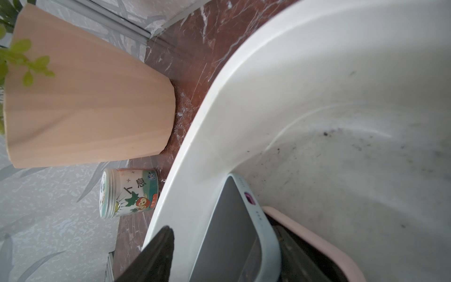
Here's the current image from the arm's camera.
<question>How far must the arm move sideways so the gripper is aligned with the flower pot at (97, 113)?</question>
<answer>left 15.4 cm</answer>
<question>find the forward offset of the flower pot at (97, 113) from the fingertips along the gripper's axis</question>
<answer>12.7 cm</answer>
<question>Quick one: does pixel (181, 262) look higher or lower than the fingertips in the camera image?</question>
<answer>lower</answer>
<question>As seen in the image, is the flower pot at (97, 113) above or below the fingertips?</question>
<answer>above</answer>
